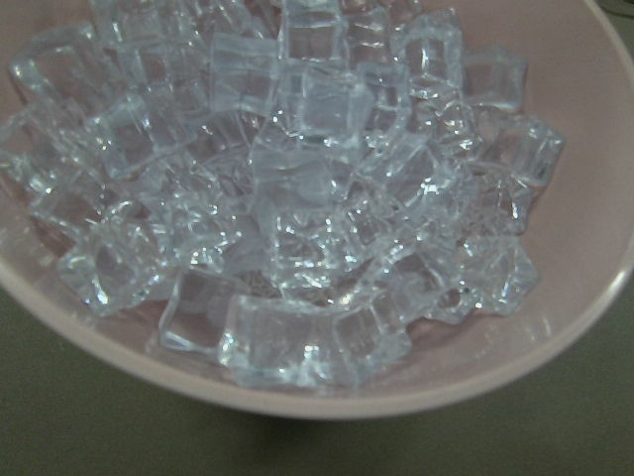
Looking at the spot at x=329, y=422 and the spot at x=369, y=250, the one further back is the spot at x=329, y=422.
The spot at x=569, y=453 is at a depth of 193 millimetres.
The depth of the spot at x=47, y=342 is 174 millimetres.
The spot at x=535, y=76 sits 184 millimetres from the camera.
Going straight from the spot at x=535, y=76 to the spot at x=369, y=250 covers 104 millimetres.
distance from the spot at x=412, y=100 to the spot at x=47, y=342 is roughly 169 millimetres
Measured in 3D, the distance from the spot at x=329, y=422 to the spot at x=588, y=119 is 148 millimetres.
